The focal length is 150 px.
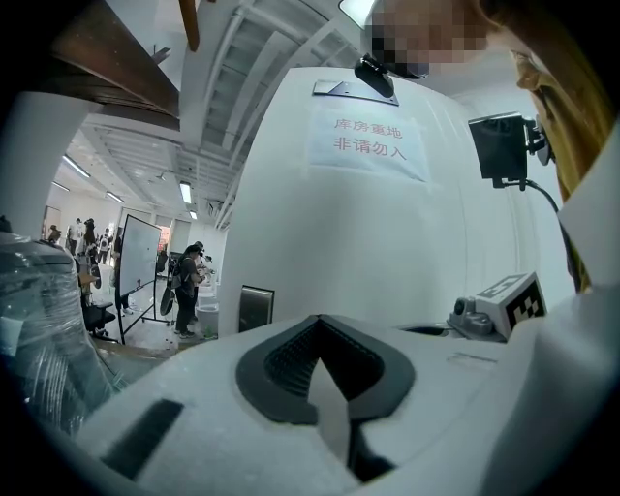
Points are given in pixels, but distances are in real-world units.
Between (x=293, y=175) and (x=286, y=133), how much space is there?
0.473 feet

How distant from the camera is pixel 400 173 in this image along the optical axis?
0.945 ft

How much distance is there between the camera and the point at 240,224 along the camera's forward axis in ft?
1.00

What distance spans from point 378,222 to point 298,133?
0.985 feet

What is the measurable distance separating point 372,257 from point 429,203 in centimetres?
19.3

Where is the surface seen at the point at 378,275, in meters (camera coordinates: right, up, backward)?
(0.131, -0.057, -0.267)

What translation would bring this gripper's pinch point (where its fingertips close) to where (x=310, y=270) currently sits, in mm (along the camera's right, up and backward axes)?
(-9, 7, -170)

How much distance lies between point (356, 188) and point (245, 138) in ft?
4.84

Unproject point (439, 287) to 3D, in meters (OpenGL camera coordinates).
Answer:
(0.278, -0.088, -0.251)

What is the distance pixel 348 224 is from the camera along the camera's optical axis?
0.28 meters

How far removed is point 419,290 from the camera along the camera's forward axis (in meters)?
0.26

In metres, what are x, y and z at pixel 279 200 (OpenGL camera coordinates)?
(-0.067, 0.101, -0.303)

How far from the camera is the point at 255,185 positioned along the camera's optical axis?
0.31m

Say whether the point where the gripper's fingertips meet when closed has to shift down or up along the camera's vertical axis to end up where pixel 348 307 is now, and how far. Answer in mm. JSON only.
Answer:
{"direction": "down", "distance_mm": 64}

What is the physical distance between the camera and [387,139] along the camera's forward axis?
0.988 feet

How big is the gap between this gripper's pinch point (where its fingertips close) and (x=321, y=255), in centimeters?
17.6

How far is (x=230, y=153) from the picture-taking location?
1423 mm

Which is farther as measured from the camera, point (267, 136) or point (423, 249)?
point (267, 136)

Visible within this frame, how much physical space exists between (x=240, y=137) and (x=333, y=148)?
4.697 ft

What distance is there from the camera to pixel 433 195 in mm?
276

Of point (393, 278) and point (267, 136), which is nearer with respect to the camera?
point (393, 278)

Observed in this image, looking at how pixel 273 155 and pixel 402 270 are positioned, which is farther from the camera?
pixel 273 155

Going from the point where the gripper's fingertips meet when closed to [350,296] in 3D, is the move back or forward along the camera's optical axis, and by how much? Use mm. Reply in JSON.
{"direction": "forward", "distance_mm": 157}

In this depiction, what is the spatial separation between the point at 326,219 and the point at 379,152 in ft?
0.71

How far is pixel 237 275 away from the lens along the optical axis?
0.29 metres
